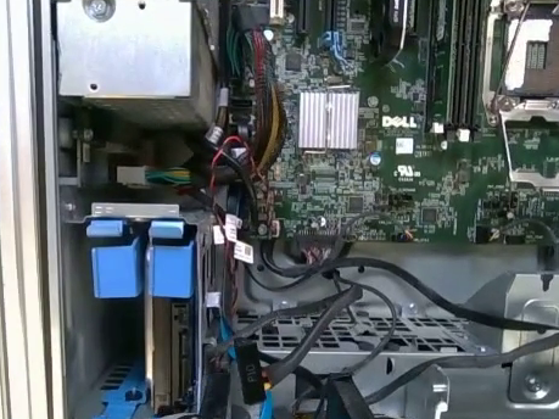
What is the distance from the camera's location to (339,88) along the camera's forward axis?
0.37 metres

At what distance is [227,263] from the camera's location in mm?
312

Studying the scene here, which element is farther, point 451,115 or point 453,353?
point 451,115

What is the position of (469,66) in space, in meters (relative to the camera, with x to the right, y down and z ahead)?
(0.137, -0.103, 0.369)

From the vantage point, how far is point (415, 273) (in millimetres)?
400

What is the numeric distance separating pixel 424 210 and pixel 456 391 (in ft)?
0.45

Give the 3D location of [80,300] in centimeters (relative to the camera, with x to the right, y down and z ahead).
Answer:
(-11.2, 5.1, 26.0)

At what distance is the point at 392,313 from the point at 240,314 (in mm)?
122

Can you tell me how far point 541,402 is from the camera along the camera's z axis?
31.4 centimetres

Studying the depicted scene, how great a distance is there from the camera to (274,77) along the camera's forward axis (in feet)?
0.99

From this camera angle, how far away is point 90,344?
27.8cm

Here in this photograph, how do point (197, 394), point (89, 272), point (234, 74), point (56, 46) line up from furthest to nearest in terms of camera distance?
point (234, 74) → point (89, 272) → point (197, 394) → point (56, 46)

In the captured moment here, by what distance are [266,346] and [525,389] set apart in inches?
6.64

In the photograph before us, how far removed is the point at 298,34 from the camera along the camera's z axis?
1.202ft

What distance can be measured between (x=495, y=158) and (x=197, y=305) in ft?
0.87

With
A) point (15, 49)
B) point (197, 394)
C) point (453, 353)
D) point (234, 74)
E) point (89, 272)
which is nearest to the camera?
point (197, 394)

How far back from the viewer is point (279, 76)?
36.9cm

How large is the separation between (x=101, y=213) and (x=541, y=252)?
1.135 ft

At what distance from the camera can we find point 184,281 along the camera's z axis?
0.782ft

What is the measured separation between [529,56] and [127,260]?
33.1cm

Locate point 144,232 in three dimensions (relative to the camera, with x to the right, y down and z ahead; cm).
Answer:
(-7.1, 1.2, 24.7)

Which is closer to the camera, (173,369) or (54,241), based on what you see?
(54,241)

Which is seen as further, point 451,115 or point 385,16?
point 451,115
